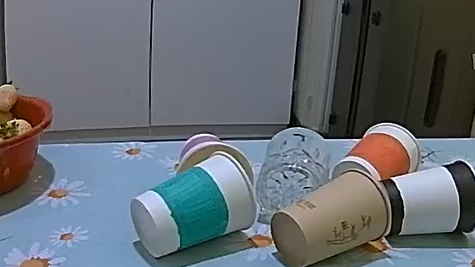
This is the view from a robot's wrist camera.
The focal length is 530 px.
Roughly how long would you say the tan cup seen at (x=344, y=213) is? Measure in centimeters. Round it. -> 10 cm
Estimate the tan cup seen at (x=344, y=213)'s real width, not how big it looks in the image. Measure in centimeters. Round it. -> 5 cm
